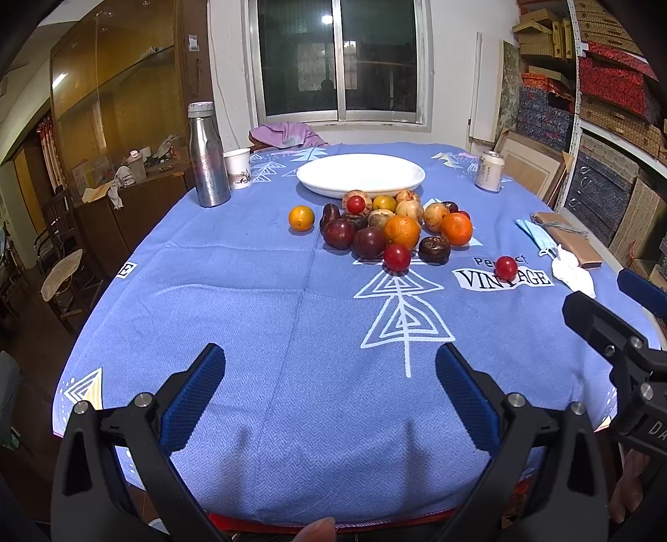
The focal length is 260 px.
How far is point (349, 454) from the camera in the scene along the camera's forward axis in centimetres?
14.1

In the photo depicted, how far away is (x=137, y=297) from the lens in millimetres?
263

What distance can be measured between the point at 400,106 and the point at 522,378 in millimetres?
1801

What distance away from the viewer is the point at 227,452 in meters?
0.14

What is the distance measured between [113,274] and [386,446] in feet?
6.52

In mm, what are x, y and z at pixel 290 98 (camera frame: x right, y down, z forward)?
(-263, -1191, 1426)

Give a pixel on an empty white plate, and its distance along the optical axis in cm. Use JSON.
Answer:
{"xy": [361, 174], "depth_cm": 54.1}

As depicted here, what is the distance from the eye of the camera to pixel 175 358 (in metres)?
0.20

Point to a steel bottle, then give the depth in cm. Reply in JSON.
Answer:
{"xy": [206, 156], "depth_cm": 41.4}

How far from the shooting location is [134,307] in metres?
0.25

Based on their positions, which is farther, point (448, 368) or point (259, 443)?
point (259, 443)

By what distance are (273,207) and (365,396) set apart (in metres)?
0.36

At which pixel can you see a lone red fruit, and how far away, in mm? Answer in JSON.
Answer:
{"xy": [505, 268], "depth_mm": 260}

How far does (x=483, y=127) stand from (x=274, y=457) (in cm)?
197.7

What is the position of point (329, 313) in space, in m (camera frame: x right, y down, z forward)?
(0.000, 0.037, 0.244)

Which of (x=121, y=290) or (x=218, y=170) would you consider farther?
(x=218, y=170)

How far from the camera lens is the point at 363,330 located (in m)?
0.23

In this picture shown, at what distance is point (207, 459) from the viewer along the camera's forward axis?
13.4 centimetres

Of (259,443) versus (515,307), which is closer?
(259,443)

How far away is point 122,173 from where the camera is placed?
1.00m
